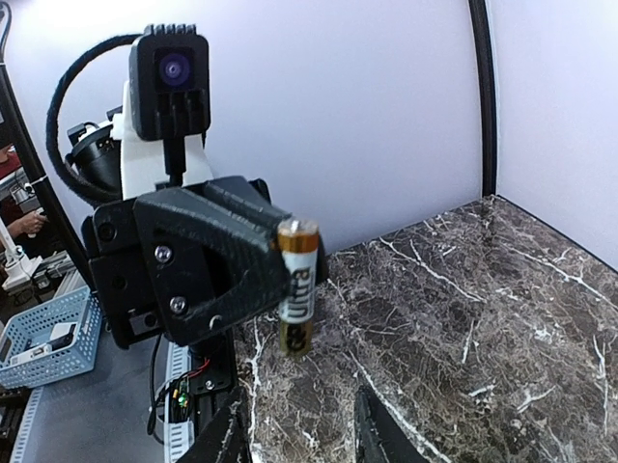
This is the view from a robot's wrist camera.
If the hand keeps moving straight where it points, how far until the fingertips are level with the battery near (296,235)? In cm, please.
1.1
In the gripper's own coordinates, how far up or down is the battery from its approach axis? In cm, please.
up by 5.1
